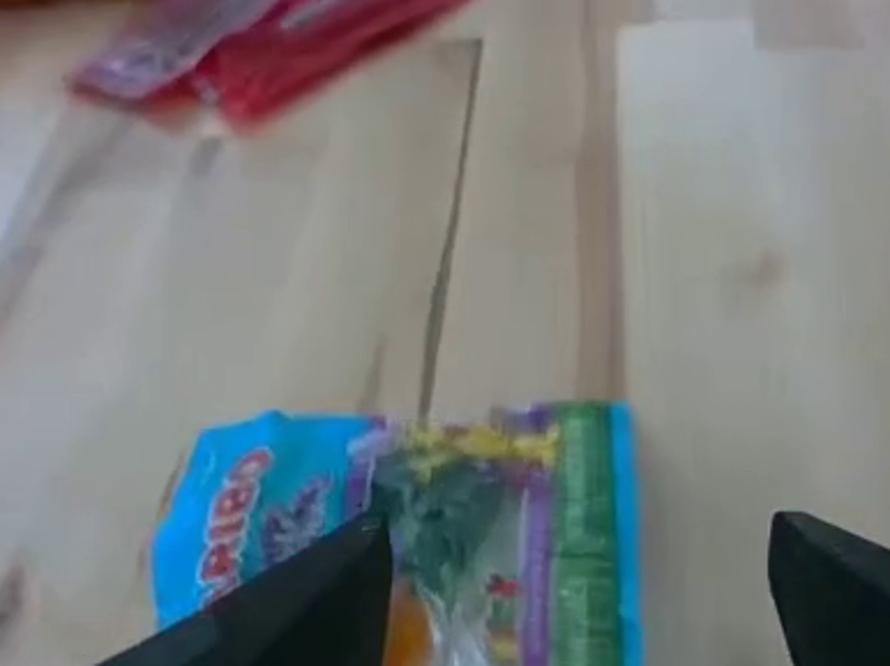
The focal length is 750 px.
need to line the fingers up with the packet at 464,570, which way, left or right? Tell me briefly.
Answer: Left, I think.
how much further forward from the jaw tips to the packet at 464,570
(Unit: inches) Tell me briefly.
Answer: Still 1.0 inches.
